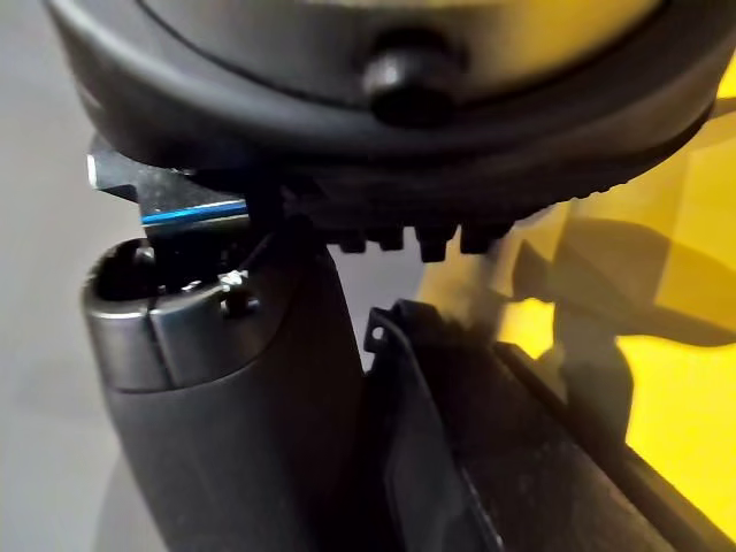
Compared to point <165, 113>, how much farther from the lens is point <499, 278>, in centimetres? 8.0 cm
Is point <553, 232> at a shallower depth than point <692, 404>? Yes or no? no
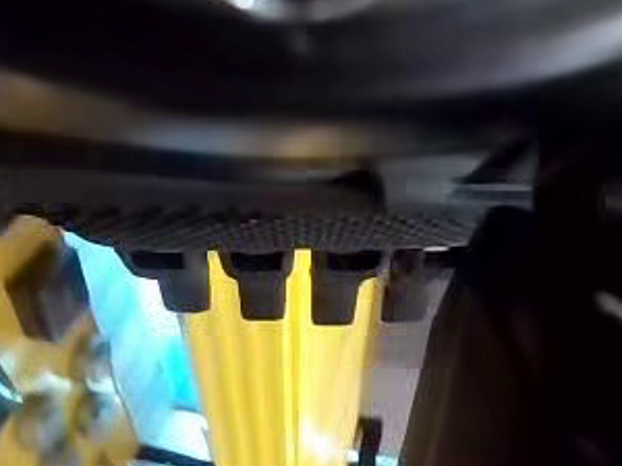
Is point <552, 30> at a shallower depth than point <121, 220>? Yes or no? yes
